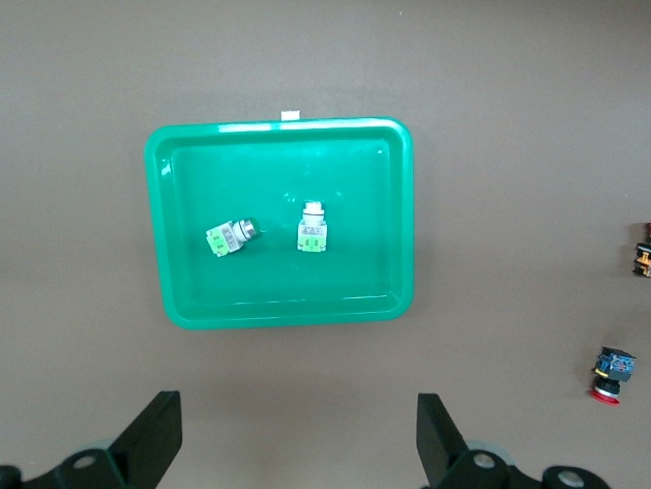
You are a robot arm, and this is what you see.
Estimate the camera's range to pixel 551,108. Report lengths in m. No need to be exact. Reply in plain English.
Answer: The camera's distance to pixel 551,108 comes out to 0.53 m.
Pixel 272,44 and pixel 401,465: which one is nearer to the camera? Reply in plain English.
Answer: The nearer to the camera, of pixel 272,44 and pixel 401,465, is pixel 272,44.
1 m — is pixel 596,347 closer than that to the camera?
Answer: yes
From this vantage point, how far off is pixel 74,248 in m? No need to be exact. Reply in plain English.
Answer: The camera sees pixel 74,248 at a depth of 0.54 m.
How far does the camera sit from pixel 284,21 in m? No need to be exact. Reply in plain English.
Answer: The distance between the lens and pixel 284,21 is 0.50 m.
What's the depth of pixel 634,67 in this frame in m? No need to be exact. Reply in plain English.
Answer: From where the picture was taken, pixel 634,67 is about 0.52 m away.
